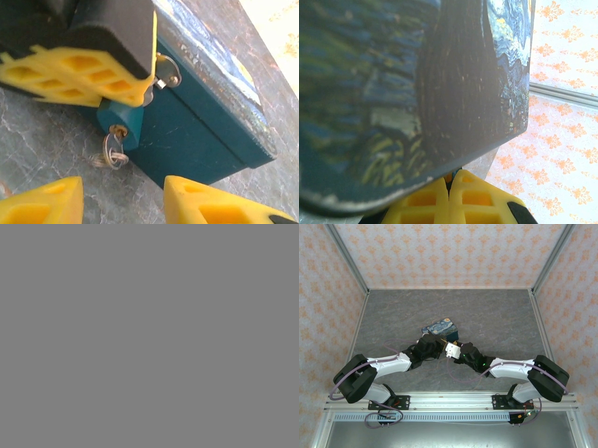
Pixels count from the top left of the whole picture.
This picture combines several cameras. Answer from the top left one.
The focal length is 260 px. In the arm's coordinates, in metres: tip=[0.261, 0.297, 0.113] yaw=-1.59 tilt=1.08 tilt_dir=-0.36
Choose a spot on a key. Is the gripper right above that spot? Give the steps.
Key: at (115, 145)
Where the gripper would land: (43, 211)
Error right in the picture ≈ 0.002 m
Error up in the picture ≈ 0.019 m
Picture right, in the arm's axes = (cos(yaw), sin(yaw)) = (cos(-1.59), sin(-1.59)) = (-0.019, -1.000)
Picture up, in the arm's axes = (-sin(yaw), cos(yaw)) = (1.000, -0.019)
Move = error right * picture right + error up * picture up = 0.002 * (-0.019, -1.000) + 0.019 * (1.000, -0.019) = (0.019, -0.002) m
Goal = tip + move = (0.261, 0.297) + (0.019, -0.002) = (0.280, 0.295) m
Length of the move = sqrt(0.019^2 + (-0.002)^2) = 0.019 m
Lined up (within 0.02 m)? 0.019 < 0.02, so yes
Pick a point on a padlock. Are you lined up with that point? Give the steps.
Padlock: at (122, 119)
Where the gripper would land: (43, 211)
Error right in the picture ≈ -0.002 m
Error up in the picture ≈ 0.027 m
Picture right, in the arm's axes = (cos(yaw), sin(yaw)) = (cos(-1.59), sin(-1.59)) = (-0.019, -1.000)
Picture up, in the arm's axes = (-sin(yaw), cos(yaw)) = (1.000, -0.019)
Move = error right * picture right + error up * picture up = -0.002 * (-0.019, -1.000) + 0.027 * (1.000, -0.019) = (0.027, 0.001) m
Goal = tip + move = (0.261, 0.297) + (0.027, 0.001) = (0.288, 0.298) m
Length of the move = sqrt(0.027^2 + 0.001^2) = 0.027 m
Lined up (within 0.02 m)? 0.027 >= 0.02, so no
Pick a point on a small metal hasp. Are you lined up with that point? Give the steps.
Small metal hasp: at (167, 75)
Where the gripper would land: (43, 211)
Error right in the picture ≈ 0.026 m
Error up in the picture ≈ 0.058 m
Picture right, in the arm's axes = (cos(yaw), sin(yaw)) = (cos(-1.59), sin(-1.59)) = (-0.019, -1.000)
Picture up, in the arm's axes = (-sin(yaw), cos(yaw)) = (1.000, -0.019)
Move = error right * picture right + error up * picture up = 0.026 * (-0.019, -1.000) + 0.058 * (1.000, -0.019) = (0.058, -0.027) m
Goal = tip + move = (0.261, 0.297) + (0.058, -0.027) = (0.319, 0.270) m
Length of the move = sqrt(0.058^2 + (-0.027)^2) = 0.064 m
Lined up (within 0.02 m)? 0.064 >= 0.02, so no
